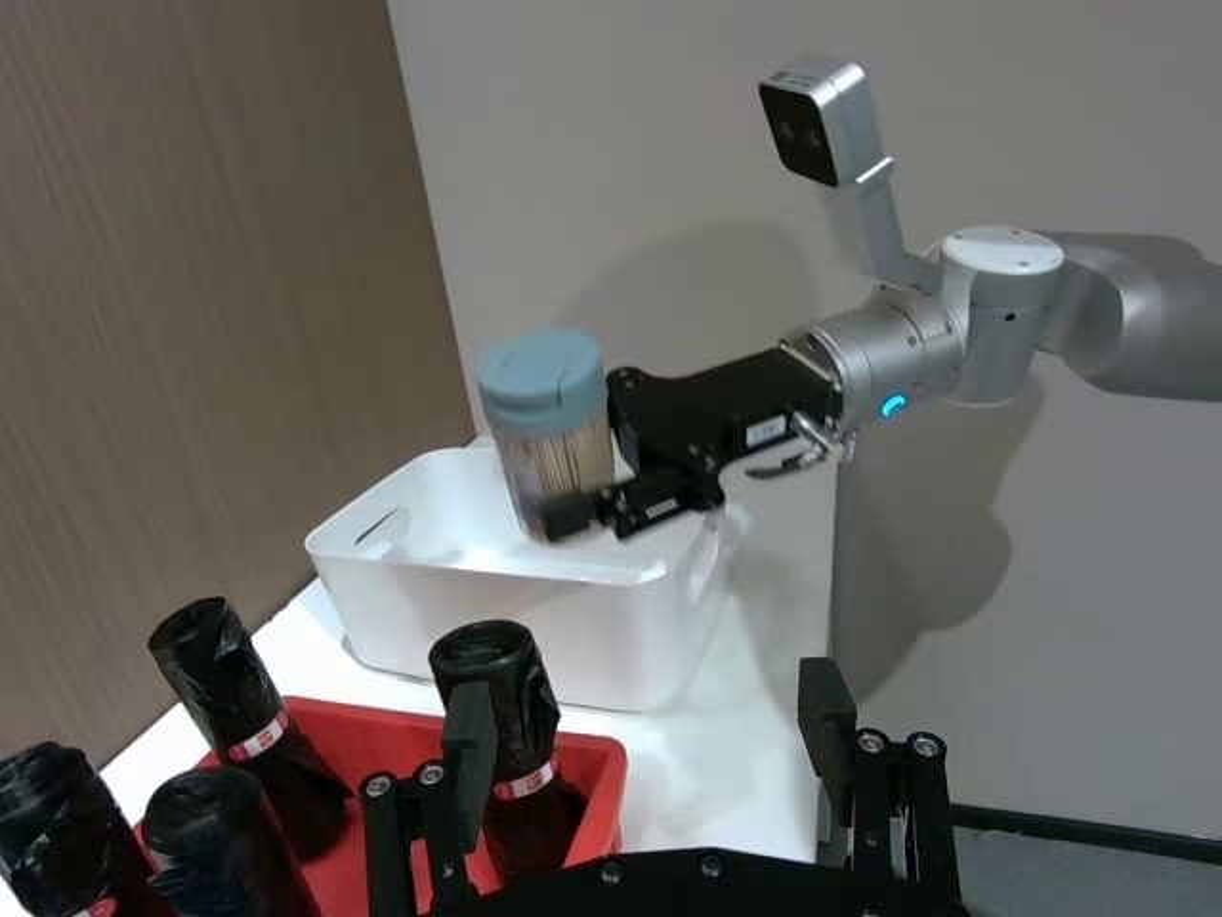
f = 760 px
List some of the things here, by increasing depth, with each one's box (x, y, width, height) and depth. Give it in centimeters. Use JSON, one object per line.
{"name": "black plastic-wrapped bottle", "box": [143, 768, 178, 149], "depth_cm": 26.4}
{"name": "black plastic-wrapped bottle", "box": [0, 743, 174, 174], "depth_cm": 30.0}
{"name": "black plastic-wrapped bottle", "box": [430, 621, 156, 264], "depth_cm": 36.0}
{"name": "black plastic-wrapped bottle", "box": [149, 598, 202, 262], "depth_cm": 37.5}
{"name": "red plastic tray", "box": [286, 697, 340, 220], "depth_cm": 45.2}
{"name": "white plastic bin", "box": [306, 447, 437, 264], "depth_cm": 71.6}

